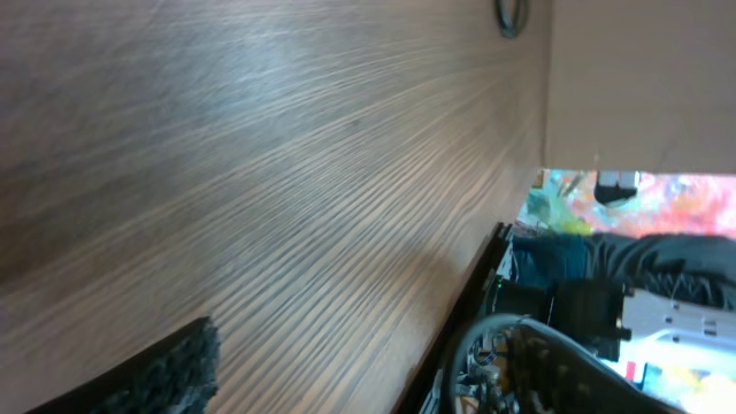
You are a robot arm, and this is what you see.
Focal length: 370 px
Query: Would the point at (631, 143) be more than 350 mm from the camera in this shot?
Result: Yes
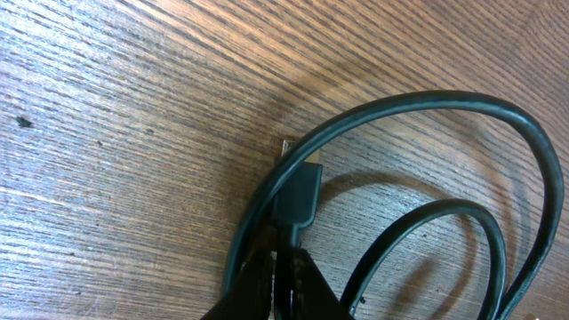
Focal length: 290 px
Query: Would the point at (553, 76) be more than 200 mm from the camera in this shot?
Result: No
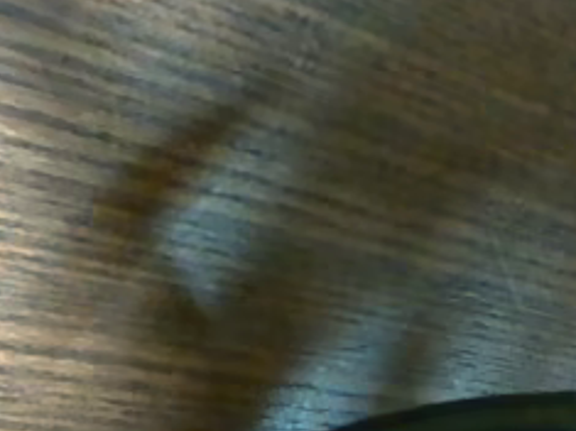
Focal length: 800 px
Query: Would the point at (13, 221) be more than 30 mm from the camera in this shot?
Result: Yes
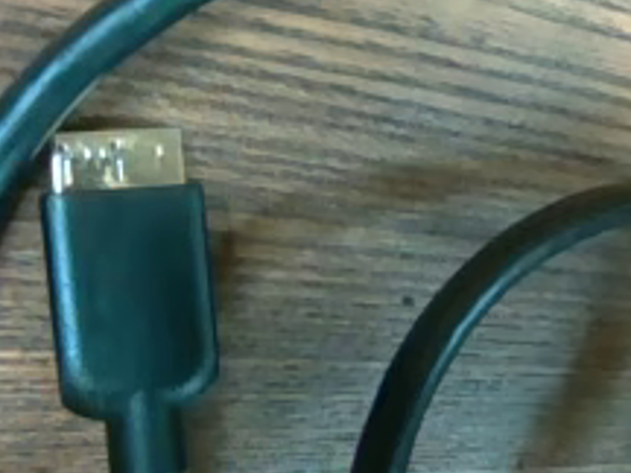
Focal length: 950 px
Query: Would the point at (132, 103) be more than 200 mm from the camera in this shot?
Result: No
